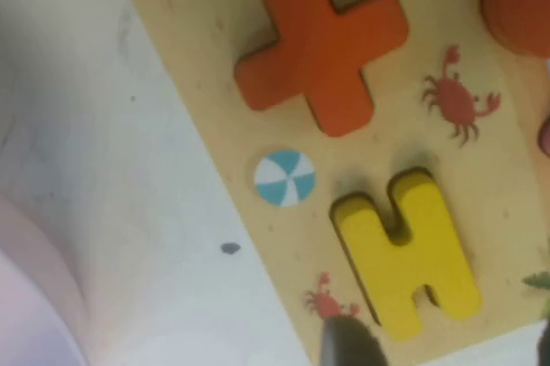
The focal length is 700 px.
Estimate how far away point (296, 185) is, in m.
0.161
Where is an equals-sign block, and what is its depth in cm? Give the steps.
Location: (408, 251)
Endpoints: (357, 277), (457, 235)
Size in the image = √((457 - 357)² + (277 - 235)²) = 108 px
Physical size ≈ 2.4 cm
Depth = focal length × physical size / size in the image = 700 × 2.4 / 108 = 15.6 cm
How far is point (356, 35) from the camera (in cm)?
14.4
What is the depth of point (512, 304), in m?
0.169
